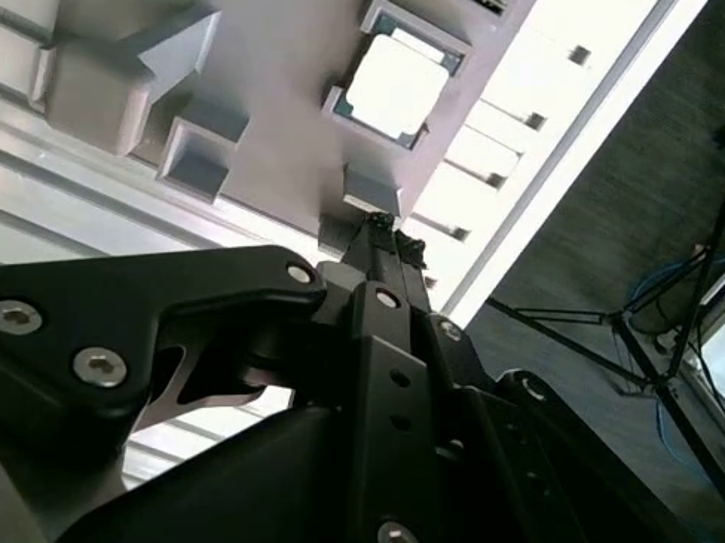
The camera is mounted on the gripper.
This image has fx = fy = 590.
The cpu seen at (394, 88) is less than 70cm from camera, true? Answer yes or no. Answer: Yes.
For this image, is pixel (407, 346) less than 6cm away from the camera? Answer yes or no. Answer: No.
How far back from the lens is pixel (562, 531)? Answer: Measured from the camera, pixel (562, 531) is 7.5cm away.
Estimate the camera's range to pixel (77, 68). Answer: The camera is separated from pixel (77, 68) by 18.1cm.
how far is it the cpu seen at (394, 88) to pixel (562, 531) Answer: The distance from the cpu seen at (394, 88) to pixel (562, 531) is 26.5cm.
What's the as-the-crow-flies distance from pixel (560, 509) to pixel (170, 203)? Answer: The direct distance between pixel (560, 509) and pixel (170, 203) works out to 32.7cm.
